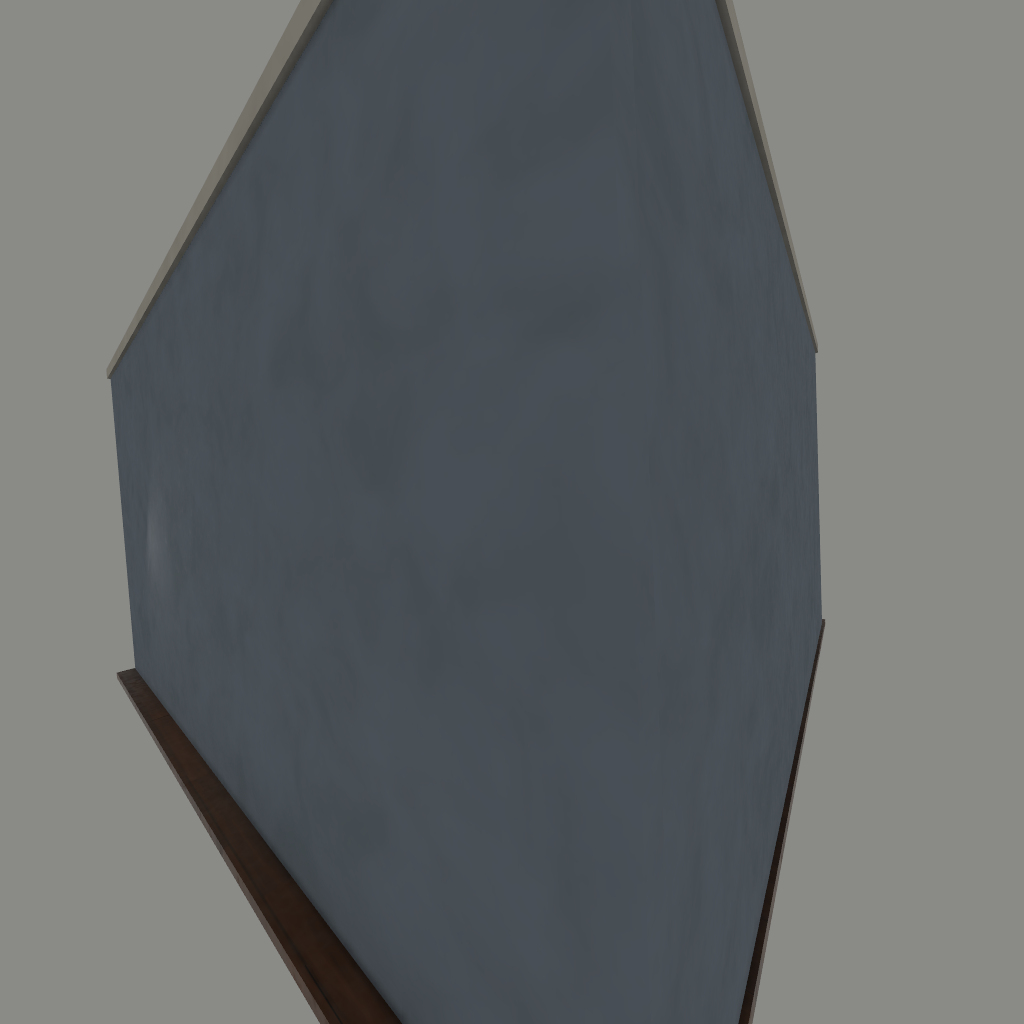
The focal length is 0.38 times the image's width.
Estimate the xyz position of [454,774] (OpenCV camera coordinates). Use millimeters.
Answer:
(-123, 563, 872)

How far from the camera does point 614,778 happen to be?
0.626 meters

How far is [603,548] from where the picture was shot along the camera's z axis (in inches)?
24.18

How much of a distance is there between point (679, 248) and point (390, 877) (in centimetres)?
162.1

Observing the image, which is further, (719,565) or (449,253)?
(719,565)

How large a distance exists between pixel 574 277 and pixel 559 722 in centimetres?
71.5

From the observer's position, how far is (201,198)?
65.06 inches

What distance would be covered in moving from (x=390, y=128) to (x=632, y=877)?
1476mm

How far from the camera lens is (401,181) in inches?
34.12

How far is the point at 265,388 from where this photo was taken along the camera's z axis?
4.594 ft

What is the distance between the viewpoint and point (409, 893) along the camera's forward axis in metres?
1.013

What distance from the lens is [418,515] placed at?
35.36 inches

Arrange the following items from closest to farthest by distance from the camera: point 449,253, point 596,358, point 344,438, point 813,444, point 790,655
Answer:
point 596,358 → point 449,253 → point 344,438 → point 790,655 → point 813,444

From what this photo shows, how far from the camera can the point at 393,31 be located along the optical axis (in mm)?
854

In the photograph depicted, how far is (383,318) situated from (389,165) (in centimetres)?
31.7

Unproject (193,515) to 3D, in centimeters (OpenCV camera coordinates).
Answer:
(-164.2, 1.8, 209.8)

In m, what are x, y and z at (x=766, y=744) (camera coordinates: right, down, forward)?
(0.894, 0.817, 1.429)

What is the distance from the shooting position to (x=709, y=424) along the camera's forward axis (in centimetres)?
92.2

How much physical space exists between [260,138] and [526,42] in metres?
1.151

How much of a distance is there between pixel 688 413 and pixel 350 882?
1.597 m

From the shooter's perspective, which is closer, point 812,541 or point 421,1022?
point 421,1022

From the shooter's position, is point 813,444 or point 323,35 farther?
point 813,444

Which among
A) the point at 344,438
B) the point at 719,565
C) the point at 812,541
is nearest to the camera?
the point at 719,565
